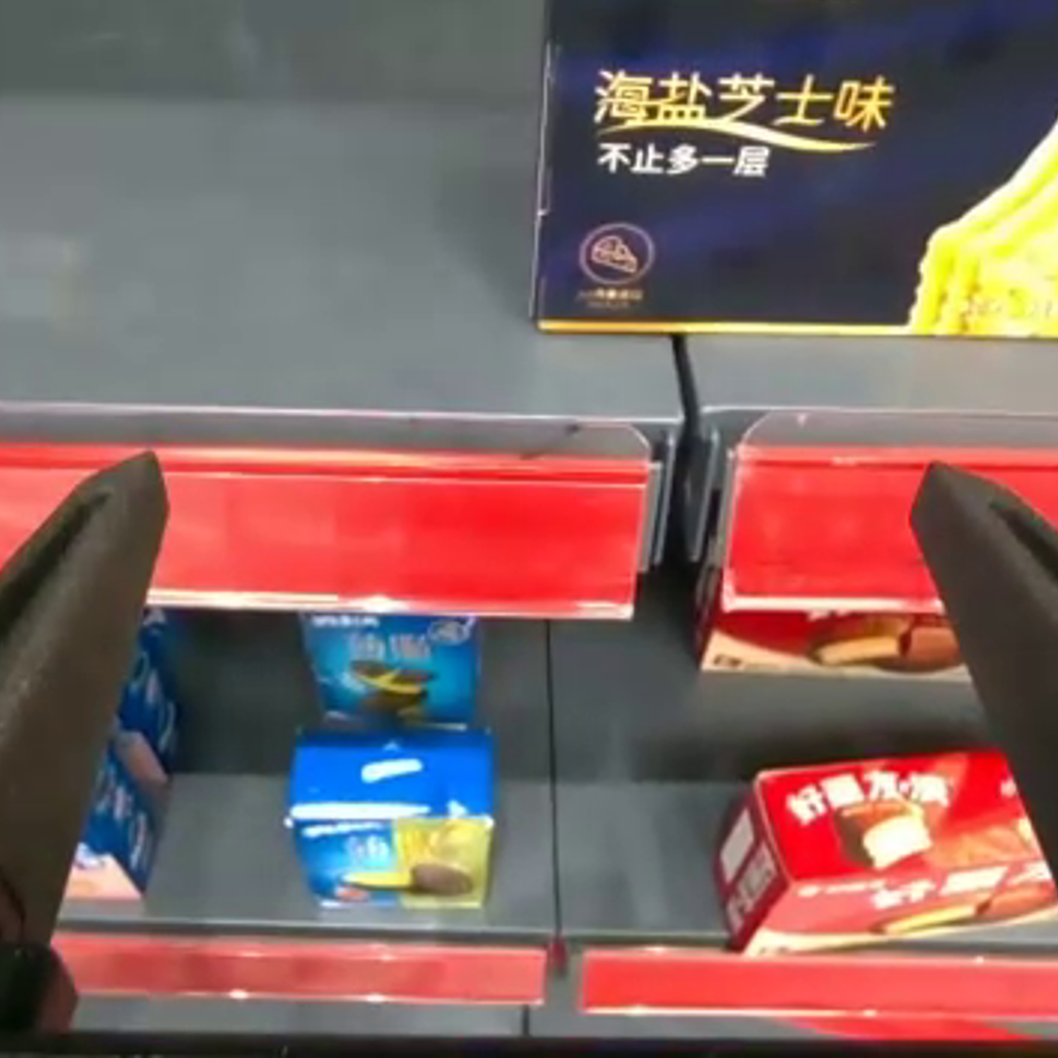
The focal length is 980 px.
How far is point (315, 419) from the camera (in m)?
0.232
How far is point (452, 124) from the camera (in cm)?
31.5
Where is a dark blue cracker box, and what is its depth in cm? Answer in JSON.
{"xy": [393, 790], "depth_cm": 48.1}
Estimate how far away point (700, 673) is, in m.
0.671
